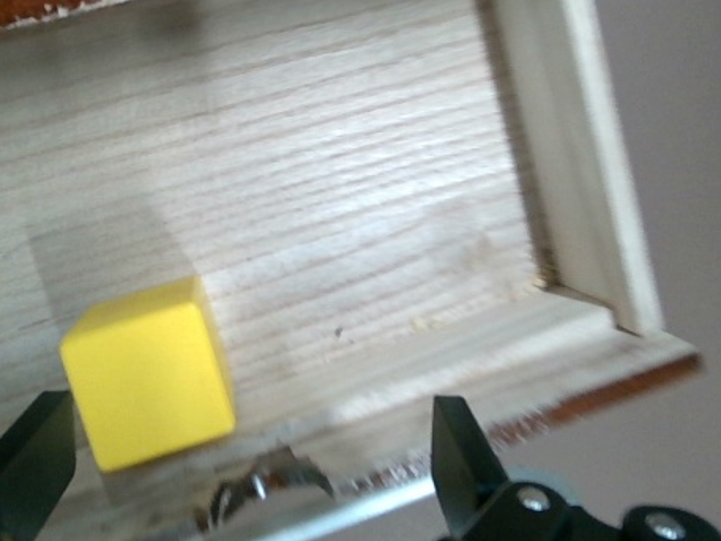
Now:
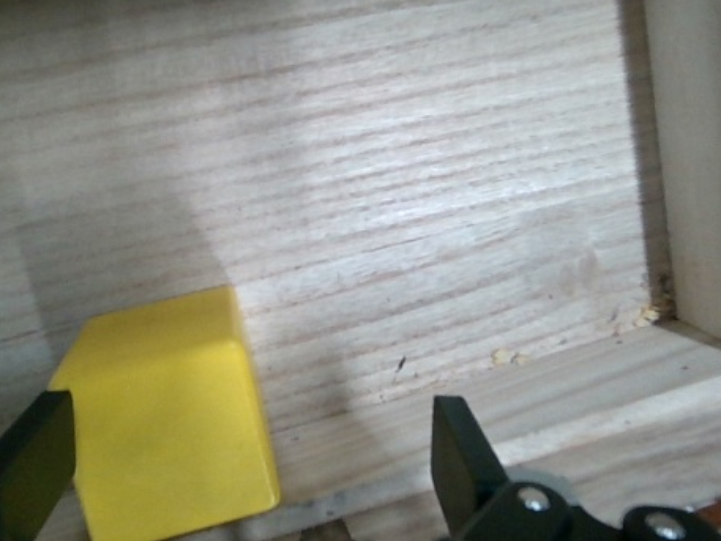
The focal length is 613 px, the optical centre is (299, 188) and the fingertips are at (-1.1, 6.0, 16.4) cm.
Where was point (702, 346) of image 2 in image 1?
[574, 301]
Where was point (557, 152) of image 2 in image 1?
[447, 156]
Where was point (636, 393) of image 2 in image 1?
[514, 337]
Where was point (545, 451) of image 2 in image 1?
[444, 385]
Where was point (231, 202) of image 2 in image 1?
[193, 210]
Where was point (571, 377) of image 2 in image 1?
[471, 332]
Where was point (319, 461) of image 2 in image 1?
[271, 407]
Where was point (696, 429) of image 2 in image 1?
[559, 359]
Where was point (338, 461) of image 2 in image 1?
[285, 405]
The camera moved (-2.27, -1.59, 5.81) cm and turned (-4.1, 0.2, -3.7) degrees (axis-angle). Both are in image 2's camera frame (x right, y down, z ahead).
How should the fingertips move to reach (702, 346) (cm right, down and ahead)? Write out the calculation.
In image 1: (574, 301)
Lens distortion: small
Corrected for the turn = (574, 301) rotated by (4.1, -0.2, 3.7) degrees = (562, 273)
Parallax in x = 562 - 702 = -140 px
Pixels from centre = 562 - 299 = 263 px
Depth = (focal length × move right - pixels from centre × move ahead) / parallax = (613 × (-2.27) - 263 × 5.81) / (-140) = (-1391.51 - 1528.03) / (-140) = -2919.54 / (-140) = 20.9 cm
Right of the camera ≈ 14.0 cm
Down from the camera ≈ 5.5 cm
Offset = (right, down, depth) - fingertips = (14.0, 5.5, 20.9) - (-1.1, 6.0, 16.4) = (15.1, -0.5, 4.5) cm
Between the fingers? no
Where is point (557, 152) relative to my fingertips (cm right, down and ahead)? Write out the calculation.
In image 1: (447, 156)
Lens distortion: small
Corrected for the turn = (447, 156) rotated by (4.1, -0.2, 3.7) degrees = (449, 121)
Parallax in x = 449 - 557 = -108 px
Pixels from centre = 449 - 299 = 150 px
Depth = (focal length × move right - pixels from centre × move ahead) / parallax = (613 × (-2.27) - 150 × 5.81) / (-108) = (-1391.51 - 871.5) / (-108) = -2263.01 / (-108) = 21.0 cm
Right of the camera = (x - centre x) × depth / focal length = (557 - 299) × 21.0 / 613 = 8.8 cm
Down from the camera = (y - centre y) × depth / focal length = (152 - 188) × 21.0 / 613 = -1.2 cm
Offset = (right, down, depth) - fingertips = (8.8, -1.2, 21.0) - (-1.1, 6.0, 16.4) = (9.9, -7.2, 4.6) cm
Between the fingers? no
